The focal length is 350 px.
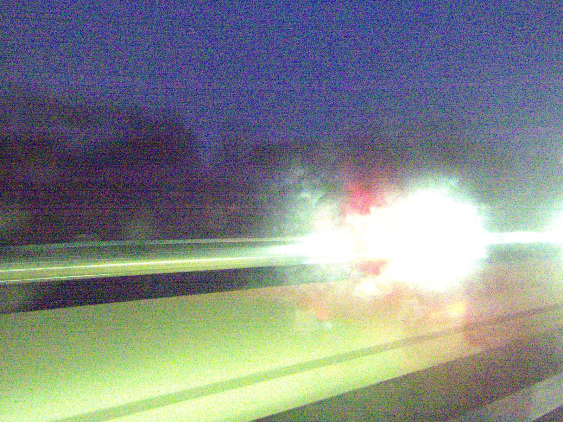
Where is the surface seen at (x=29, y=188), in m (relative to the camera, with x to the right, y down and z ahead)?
(-22.63, -1.95, 32.75)

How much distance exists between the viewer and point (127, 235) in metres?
29.9

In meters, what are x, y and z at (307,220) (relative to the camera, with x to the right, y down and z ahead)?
(3.00, 1.02, 40.09)

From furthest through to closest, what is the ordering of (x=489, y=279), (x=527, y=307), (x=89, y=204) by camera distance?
(x=89, y=204), (x=527, y=307), (x=489, y=279)

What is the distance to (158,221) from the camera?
3278 centimetres

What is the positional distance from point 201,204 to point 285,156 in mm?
14038

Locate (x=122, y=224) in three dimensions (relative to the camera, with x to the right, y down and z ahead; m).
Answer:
(-13.51, 1.08, 30.57)

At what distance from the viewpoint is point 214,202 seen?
3700 centimetres

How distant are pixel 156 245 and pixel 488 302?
26.4 metres

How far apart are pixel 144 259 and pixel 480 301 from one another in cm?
1532

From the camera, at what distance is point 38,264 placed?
14.9 m

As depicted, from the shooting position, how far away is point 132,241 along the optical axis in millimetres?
26788

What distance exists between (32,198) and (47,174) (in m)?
2.70

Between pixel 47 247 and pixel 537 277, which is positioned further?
pixel 47 247

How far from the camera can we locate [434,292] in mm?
3646

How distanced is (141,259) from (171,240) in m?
11.8

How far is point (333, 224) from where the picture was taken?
41.1 metres

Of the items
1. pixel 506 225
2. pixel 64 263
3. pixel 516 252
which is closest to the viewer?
pixel 516 252

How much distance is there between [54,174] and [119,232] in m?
10.4

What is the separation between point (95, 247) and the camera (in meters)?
25.9

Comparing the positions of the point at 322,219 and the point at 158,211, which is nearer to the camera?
the point at 158,211

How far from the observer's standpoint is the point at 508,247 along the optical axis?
811 cm

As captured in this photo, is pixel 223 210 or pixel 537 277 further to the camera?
pixel 223 210
